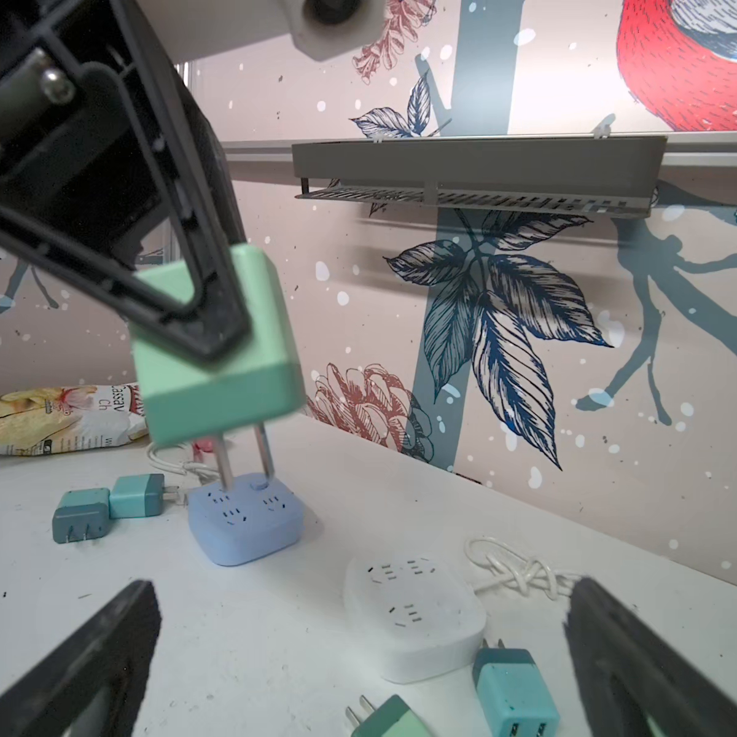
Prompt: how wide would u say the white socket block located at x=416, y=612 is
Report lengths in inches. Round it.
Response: 4 inches

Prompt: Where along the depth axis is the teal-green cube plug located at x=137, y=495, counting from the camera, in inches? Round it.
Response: 16 inches

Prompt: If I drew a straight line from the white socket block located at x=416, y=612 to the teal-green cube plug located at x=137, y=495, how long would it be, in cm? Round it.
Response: 29 centimetres

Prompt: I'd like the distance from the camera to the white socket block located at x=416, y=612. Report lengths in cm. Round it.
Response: 31 centimetres

